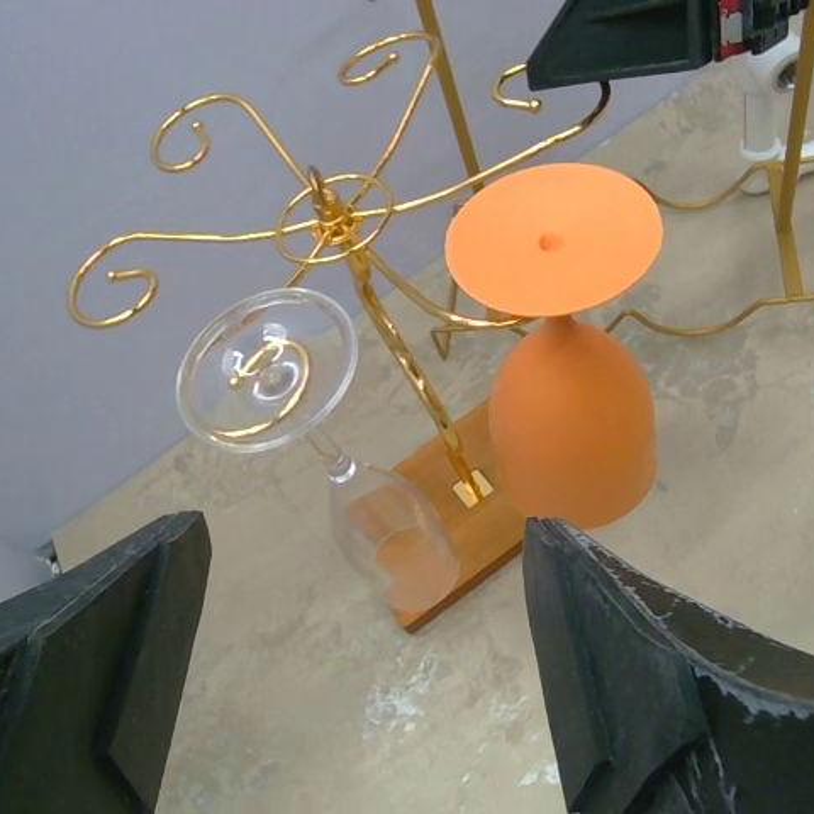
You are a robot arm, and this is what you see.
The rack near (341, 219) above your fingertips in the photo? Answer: yes
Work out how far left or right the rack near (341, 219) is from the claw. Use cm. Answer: left 1.9 centimetres
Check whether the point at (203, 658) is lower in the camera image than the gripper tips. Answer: yes
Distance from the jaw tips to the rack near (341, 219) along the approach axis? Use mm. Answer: 211 millimetres
